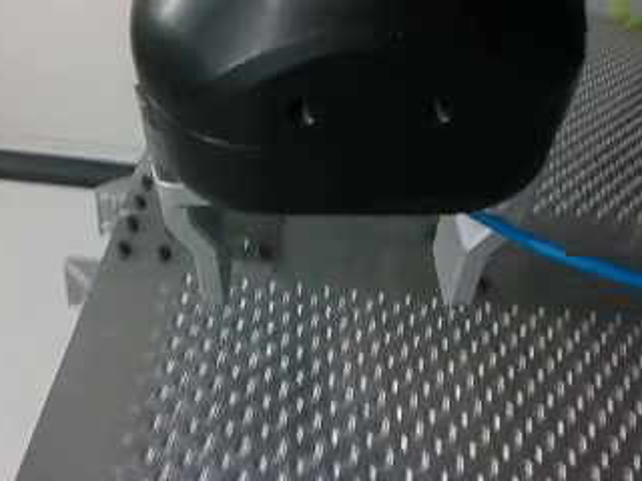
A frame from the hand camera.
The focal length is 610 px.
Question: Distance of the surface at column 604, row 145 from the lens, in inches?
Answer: Close to 27.5 in.

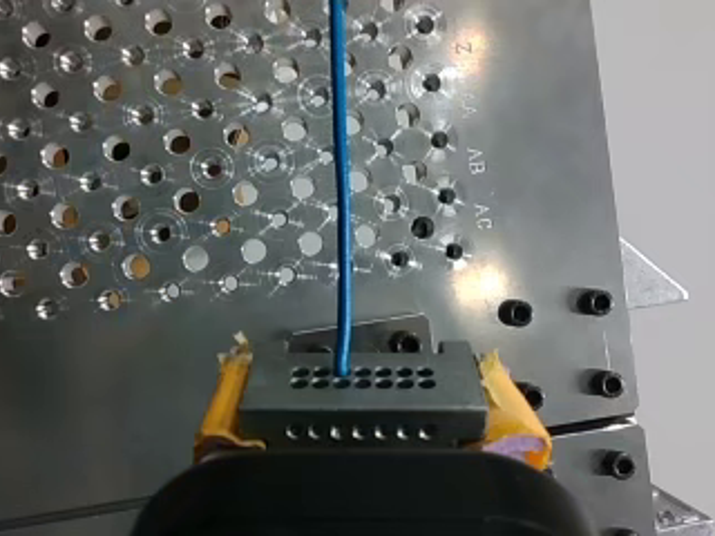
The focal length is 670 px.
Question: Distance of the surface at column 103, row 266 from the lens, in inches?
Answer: Close to 8.9 in.

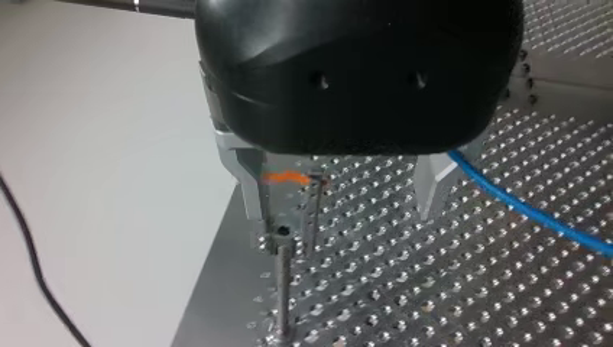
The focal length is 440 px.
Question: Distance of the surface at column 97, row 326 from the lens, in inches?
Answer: Close to 12.4 in.

